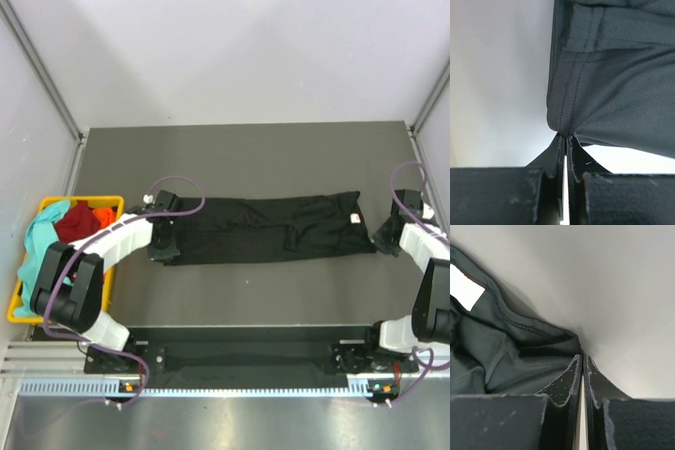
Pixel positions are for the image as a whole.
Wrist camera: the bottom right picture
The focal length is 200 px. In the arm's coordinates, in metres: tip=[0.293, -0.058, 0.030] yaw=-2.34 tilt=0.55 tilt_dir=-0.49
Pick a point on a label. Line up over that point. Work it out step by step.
Label: pixel (462, 287)
Where the gripper would land: (586, 349)
Error right in the image: about -0.101 m
Error up in the image: about 0.050 m
Image right, in the arm's axes = (cos(yaw), sin(yaw)) = (cos(-2.34), sin(-2.34)) = (-0.696, -0.718)
Image up, in the arm's axes = (-sin(yaw), cos(yaw)) = (0.718, -0.696)
Move = error right * image right + error up * image up = -0.101 * (-0.696, -0.718) + 0.050 * (0.718, -0.696) = (0.106, 0.038) m
New position = tip + move = (0.293, -0.058) + (0.106, 0.038) = (0.399, -0.020) m
Length of the move = sqrt(0.106^2 + 0.038^2) = 0.113 m
Already lined up (within 0.02 m)? 0.113 >= 0.02, so no
